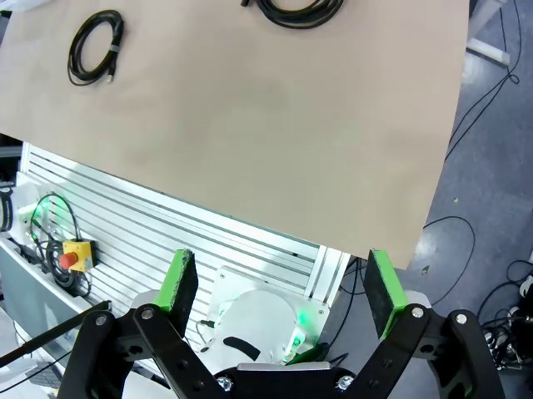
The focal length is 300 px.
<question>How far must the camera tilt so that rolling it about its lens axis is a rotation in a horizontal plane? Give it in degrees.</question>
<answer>about 17°</answer>
